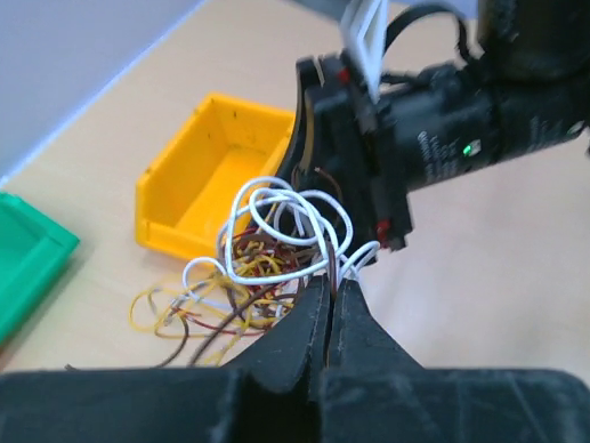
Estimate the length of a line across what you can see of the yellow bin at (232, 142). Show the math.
Actual span ~ 18.4 cm
Edge pixels: (153, 248), (260, 105)
Span in the image = sqrt((260 - 153)**2 + (248 - 105)**2) = 179 px
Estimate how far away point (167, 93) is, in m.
0.613
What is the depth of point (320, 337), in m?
0.093
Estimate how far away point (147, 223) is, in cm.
43.8
